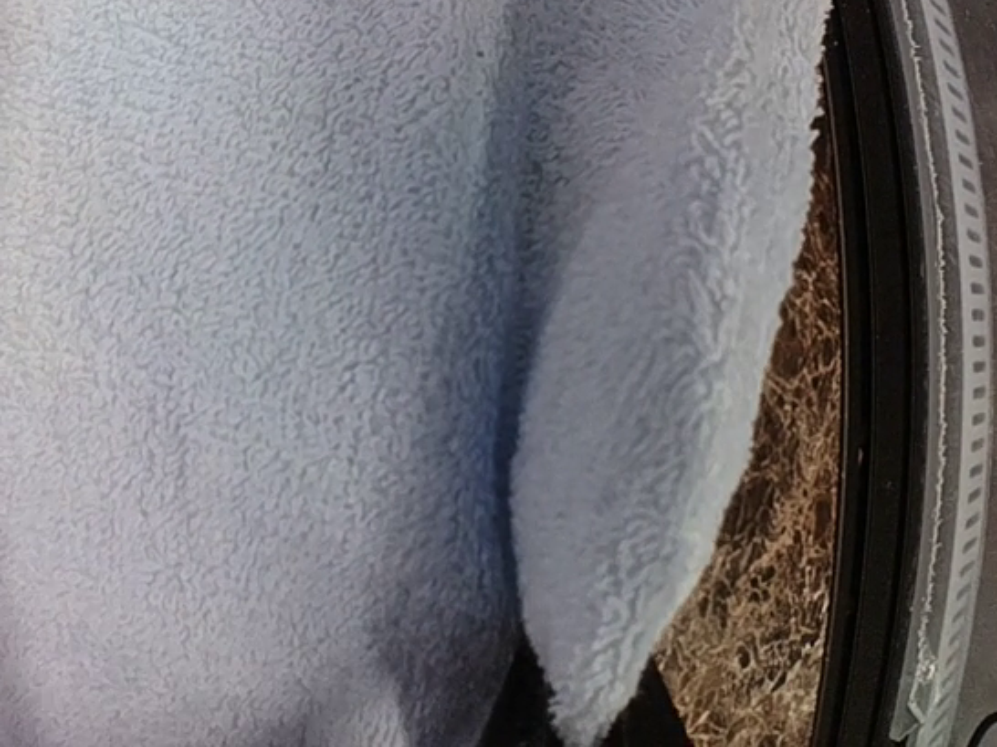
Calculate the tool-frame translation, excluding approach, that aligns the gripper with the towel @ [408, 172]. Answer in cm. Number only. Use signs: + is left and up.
(2.4, 7.1)

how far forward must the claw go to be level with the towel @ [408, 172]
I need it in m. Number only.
0.018

